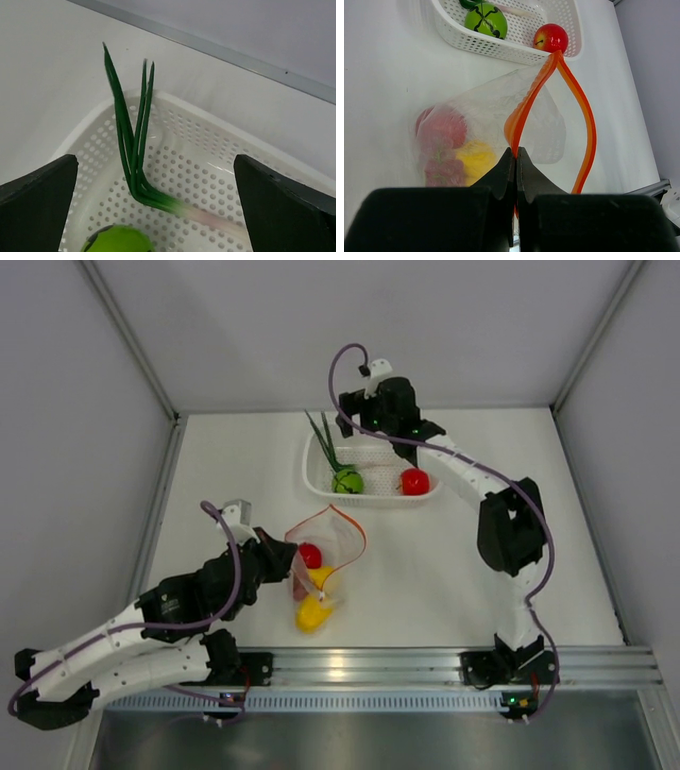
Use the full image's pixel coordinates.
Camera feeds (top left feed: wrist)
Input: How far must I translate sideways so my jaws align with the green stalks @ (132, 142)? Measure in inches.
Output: I'd say 1.2 in left.
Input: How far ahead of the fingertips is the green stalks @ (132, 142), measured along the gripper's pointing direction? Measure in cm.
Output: That'd be 10.1 cm.
